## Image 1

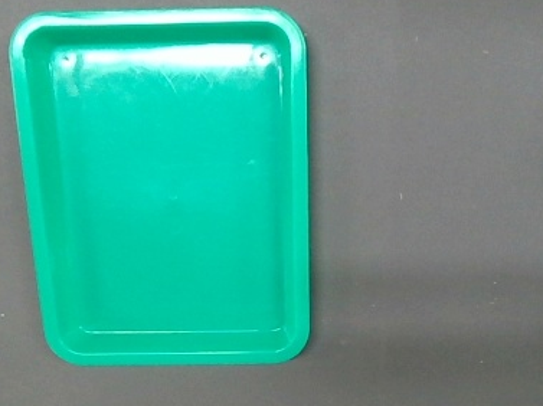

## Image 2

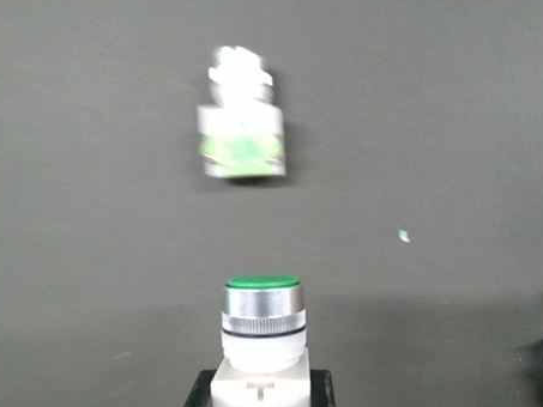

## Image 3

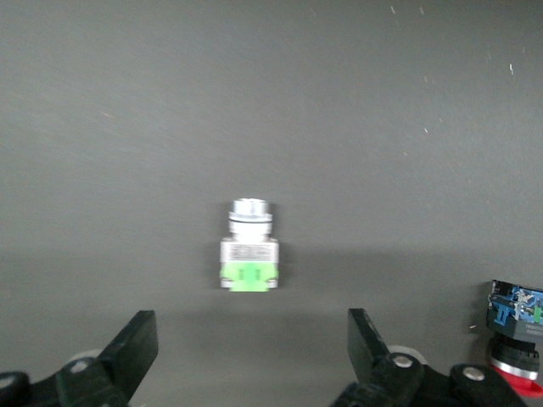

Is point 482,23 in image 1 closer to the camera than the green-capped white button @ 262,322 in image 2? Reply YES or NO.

NO

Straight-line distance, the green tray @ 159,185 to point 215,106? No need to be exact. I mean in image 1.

95 millimetres

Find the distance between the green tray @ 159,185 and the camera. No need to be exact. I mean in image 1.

559 millimetres

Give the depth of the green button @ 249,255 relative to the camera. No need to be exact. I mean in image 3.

230 millimetres

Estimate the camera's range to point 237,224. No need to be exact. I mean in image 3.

236 millimetres

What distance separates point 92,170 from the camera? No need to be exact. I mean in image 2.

273 millimetres

